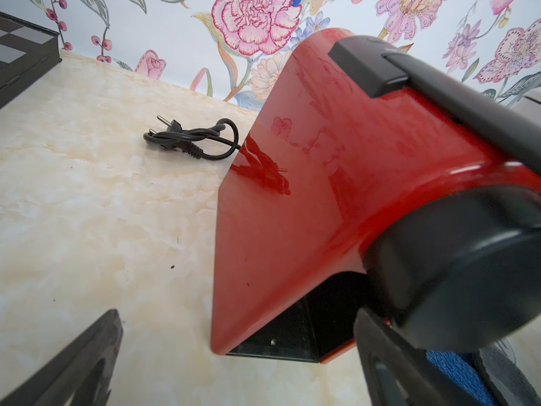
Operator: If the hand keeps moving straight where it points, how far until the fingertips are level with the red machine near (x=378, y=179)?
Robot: 2.2 cm.
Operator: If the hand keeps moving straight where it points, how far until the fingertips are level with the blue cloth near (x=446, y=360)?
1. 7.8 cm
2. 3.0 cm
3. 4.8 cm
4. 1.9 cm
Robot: 1.
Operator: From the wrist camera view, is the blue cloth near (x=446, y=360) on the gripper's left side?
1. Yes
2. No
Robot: 2.
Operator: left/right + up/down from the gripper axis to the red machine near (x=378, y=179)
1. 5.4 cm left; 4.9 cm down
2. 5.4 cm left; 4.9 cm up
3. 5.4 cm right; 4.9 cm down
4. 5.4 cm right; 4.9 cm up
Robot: 4.
